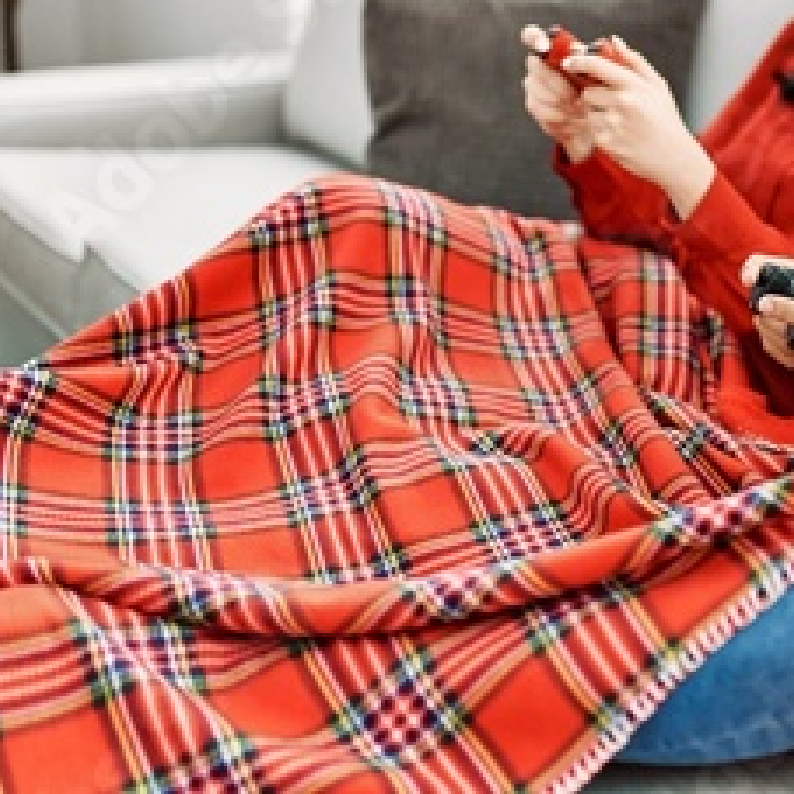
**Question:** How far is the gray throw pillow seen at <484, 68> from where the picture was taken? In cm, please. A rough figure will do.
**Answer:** approx. 304 centimeters

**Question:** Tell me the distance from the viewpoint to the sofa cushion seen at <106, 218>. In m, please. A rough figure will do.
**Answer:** approx. 3.11 meters

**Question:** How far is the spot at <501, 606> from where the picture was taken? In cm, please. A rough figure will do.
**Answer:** approx. 194 centimeters

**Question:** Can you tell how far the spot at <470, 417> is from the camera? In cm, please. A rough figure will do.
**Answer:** approx. 228 centimeters

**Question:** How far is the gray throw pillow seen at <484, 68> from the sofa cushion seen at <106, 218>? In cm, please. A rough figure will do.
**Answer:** approx. 48 centimeters

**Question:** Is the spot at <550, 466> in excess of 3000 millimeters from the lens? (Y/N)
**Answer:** N

